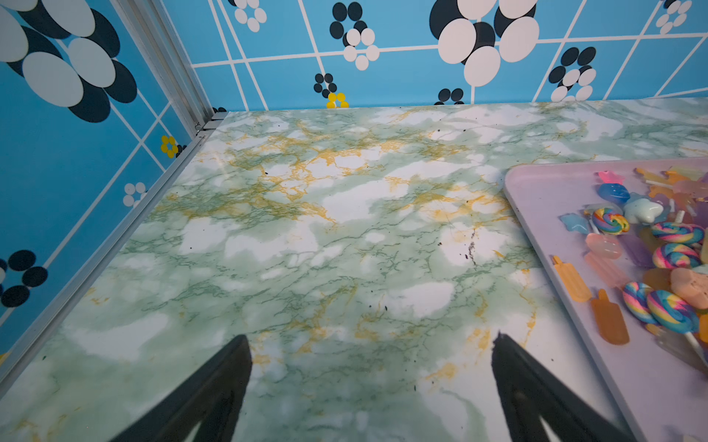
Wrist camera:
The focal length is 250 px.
What is the separation between the fingertips and the lilac tray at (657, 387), in cm? Round it.
19cm

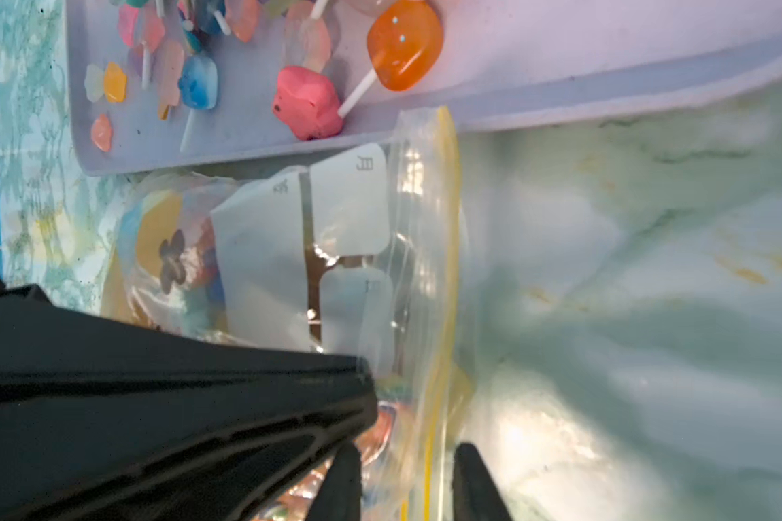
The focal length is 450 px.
What is the separation between the fingertips and the ziploc bag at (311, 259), in cm? Round it.
5cm

